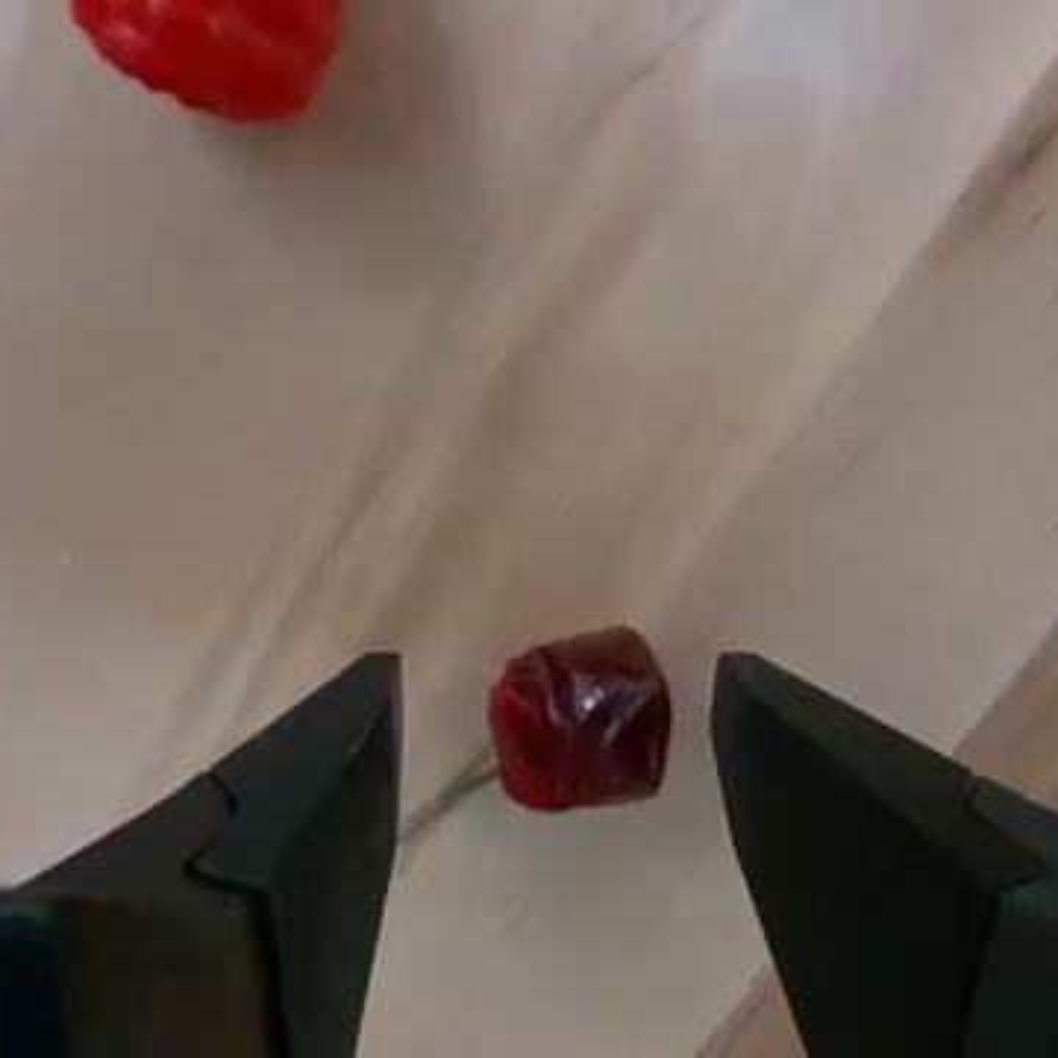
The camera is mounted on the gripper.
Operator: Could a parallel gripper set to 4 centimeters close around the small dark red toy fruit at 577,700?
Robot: yes
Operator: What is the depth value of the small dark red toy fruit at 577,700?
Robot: ~10.6 centimeters
